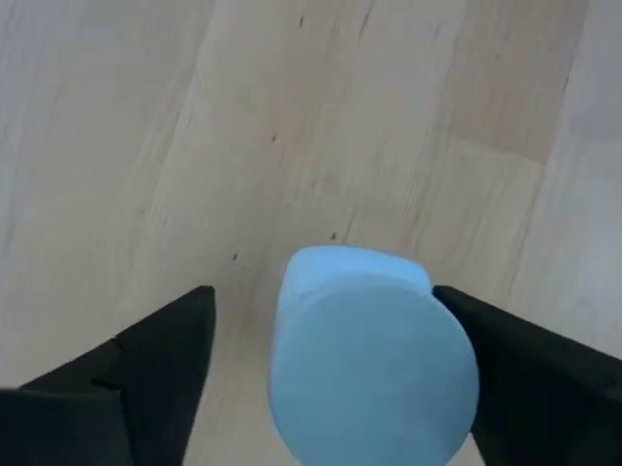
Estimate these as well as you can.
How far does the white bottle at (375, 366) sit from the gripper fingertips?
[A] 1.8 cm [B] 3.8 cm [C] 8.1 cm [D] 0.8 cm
B

